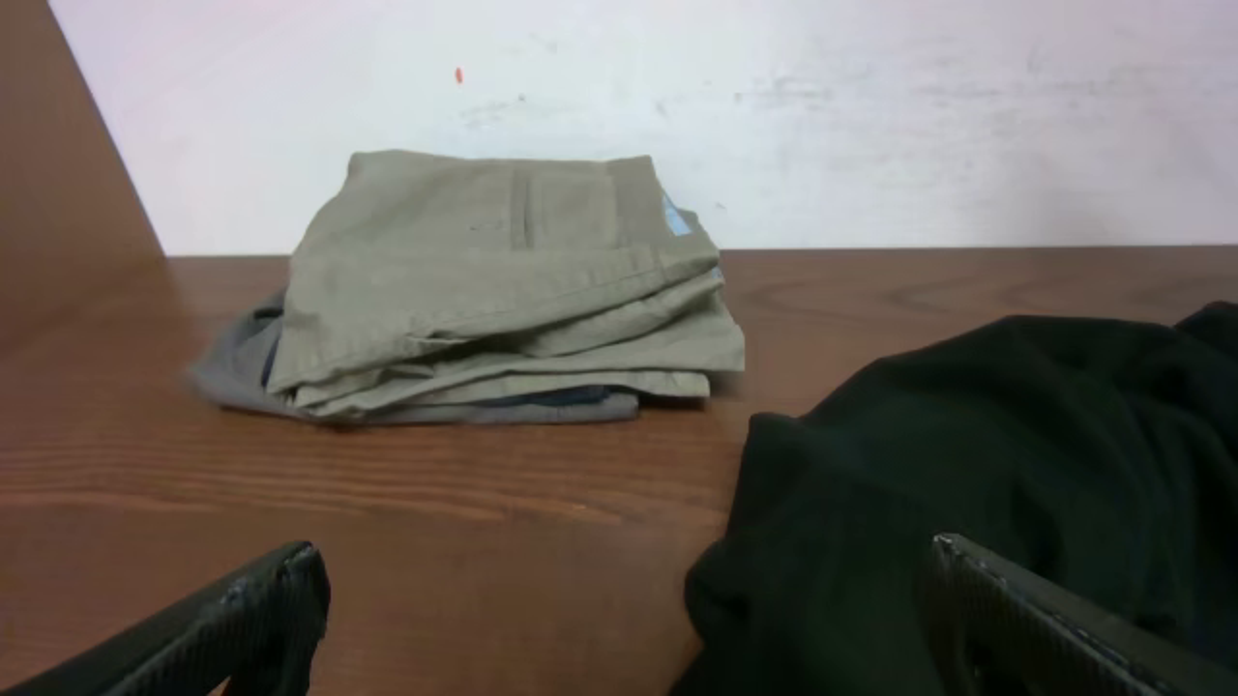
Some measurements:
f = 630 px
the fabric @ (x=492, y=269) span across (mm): 259
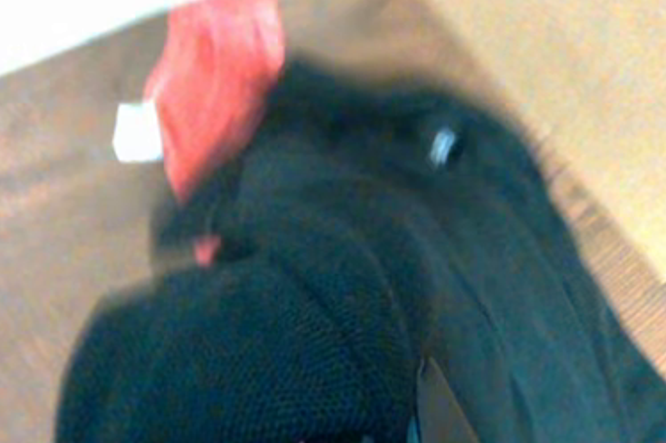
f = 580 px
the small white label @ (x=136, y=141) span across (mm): 31
